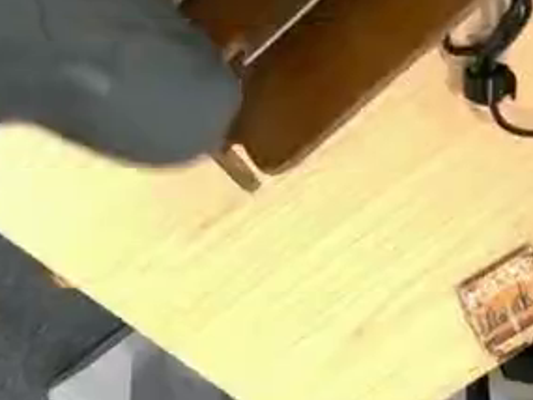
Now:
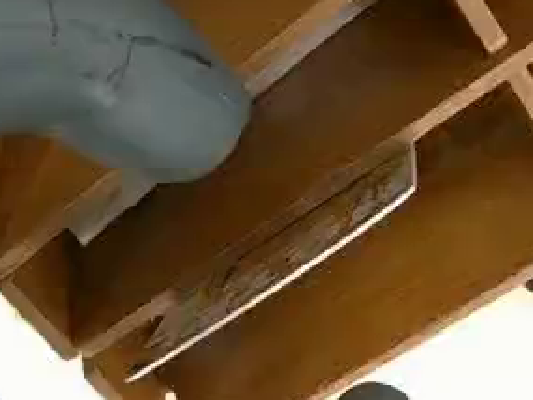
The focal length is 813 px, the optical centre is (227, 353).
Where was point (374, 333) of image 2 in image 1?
[390, 52]
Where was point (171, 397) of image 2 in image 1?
[231, 146]
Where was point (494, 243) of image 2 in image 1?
out of view
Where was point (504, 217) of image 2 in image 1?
out of view
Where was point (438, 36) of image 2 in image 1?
out of view
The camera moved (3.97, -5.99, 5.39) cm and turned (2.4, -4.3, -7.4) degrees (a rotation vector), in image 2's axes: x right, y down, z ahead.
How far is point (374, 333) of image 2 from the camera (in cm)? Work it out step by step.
Match in image 1: (390, 52)
Lens distortion: small
With the camera's turn undone = (390, 52) rotated by (-2.4, 4.3, 7.4) degrees = (487, 112)
Parallax in y = 112 - 333 = -221 px
Pixels from centre = 112 - 353 = -241 px
Depth = (focal length * move down - pixels from centre * move ahead) / parallax = (813 * (-5.99) - (-241) * 5.39) / (-221) = (-4869.87 - (-1298.99)) / (-221) = -3570.88 / (-221) = 16.2 cm
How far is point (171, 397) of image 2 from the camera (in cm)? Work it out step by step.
Match in image 1: (231, 146)
Lens distortion: small
With the camera's turn undone = (231, 146) rotated by (-2.4, 4.3, 7.4) degrees = (316, 187)
Parallax in y = 187 - 397 = -210 px
Pixels from centre = 187 - 353 = -166 px
Depth = (focal length * move down - pixels from centre * move ahead) / parallax = (813 * (-5.99) - (-166) * 5.39) / (-210) = (-4869.87 - (-894.74)) / (-210) = -3975.13 / (-210) = 18.9 cm
